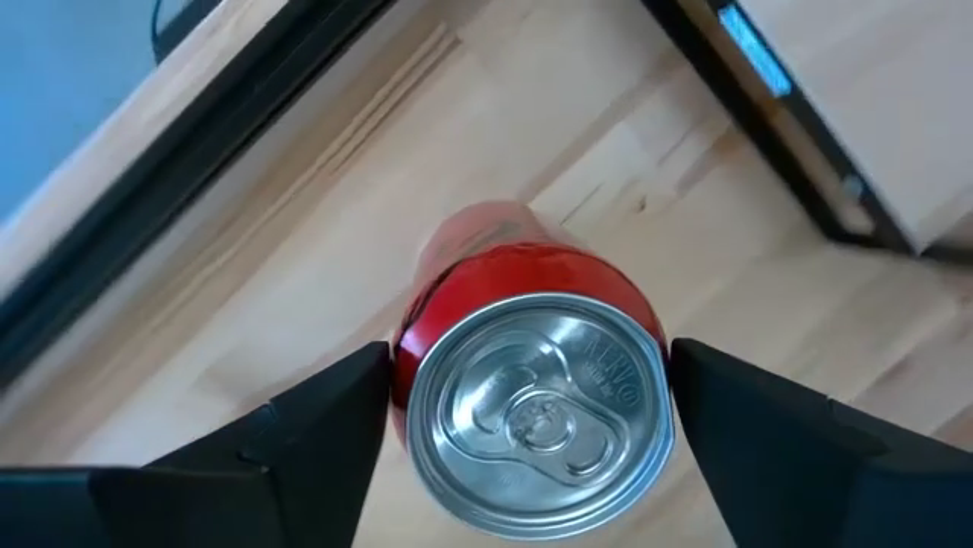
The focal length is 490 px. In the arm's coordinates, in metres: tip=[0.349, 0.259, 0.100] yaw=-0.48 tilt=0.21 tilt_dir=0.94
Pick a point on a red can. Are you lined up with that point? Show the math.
Red can: at (531, 398)
Going straight down, the gripper lands at: (535, 364)
Gap right in the picture ~ -0.002 m
Gap up in the picture ~ -0.003 m
Picture right, in the arm's axes = (cos(yaw), sin(yaw)) = (cos(-0.48), sin(-0.48)) = (0.887, -0.462)
Picture up, in the arm's axes = (-sin(yaw), cos(yaw)) = (0.462, 0.887)
Move = gap right * picture right + gap up * picture up = -0.002 * (0.887, -0.462) + (-0.003) * (0.462, 0.887) = (-0.003, -0.002) m
Goal = tip + move = (0.349, 0.259) + (-0.003, -0.002) = (0.346, 0.257) m
Length of the move = sqrt((-0.003)**2 + (-0.002)**2) = 0.004 m
Lined up (within 0.02 m)? 0.004 < 0.02, so yes
